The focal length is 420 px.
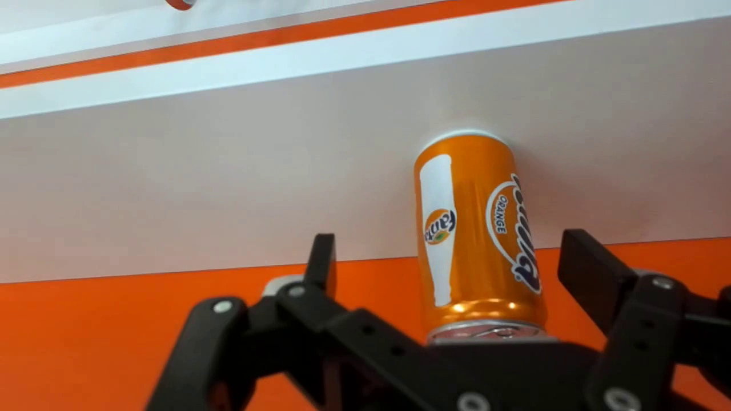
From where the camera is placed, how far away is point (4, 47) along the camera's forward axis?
730mm

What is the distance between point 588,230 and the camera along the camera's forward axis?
30.7 cm

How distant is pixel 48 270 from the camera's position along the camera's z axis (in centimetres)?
39.8

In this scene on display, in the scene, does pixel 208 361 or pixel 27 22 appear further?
pixel 27 22

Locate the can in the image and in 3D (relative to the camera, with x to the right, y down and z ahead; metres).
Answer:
(472, 228), at (0.046, 0.012, 0.185)

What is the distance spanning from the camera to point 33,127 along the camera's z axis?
0.754 feet

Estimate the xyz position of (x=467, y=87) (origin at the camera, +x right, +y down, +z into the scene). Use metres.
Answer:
(0.047, -0.054, 0.199)

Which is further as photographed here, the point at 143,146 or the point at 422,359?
the point at 143,146

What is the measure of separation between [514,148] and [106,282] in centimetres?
39.3

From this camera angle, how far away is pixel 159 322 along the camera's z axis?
37.3 centimetres

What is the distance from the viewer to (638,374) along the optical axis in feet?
0.242

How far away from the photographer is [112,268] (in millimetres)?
390

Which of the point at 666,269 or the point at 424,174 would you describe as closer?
the point at 424,174

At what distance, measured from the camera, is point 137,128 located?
228mm

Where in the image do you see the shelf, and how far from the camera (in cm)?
[200, 172], 26.1 cm

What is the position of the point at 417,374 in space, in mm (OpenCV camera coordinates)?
(9, 31, 75)

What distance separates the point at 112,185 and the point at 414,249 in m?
0.224

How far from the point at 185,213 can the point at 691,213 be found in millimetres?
355

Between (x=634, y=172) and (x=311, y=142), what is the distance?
19.3cm
